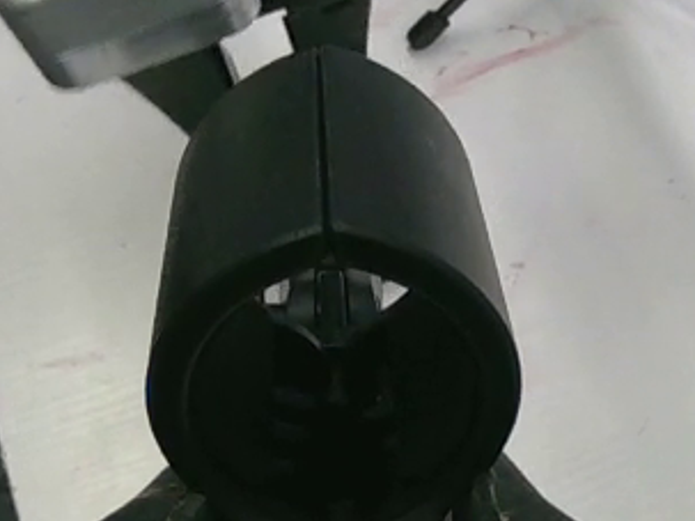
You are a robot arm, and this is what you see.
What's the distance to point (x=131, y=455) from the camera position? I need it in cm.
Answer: approximately 42.6 cm
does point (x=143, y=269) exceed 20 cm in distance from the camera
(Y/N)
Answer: Y
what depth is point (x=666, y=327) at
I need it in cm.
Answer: approximately 42.3 cm
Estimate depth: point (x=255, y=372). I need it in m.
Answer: approximately 0.119 m
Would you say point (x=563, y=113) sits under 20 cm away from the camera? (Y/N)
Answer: N
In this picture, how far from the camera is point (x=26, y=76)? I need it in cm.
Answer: approximately 49.7 cm
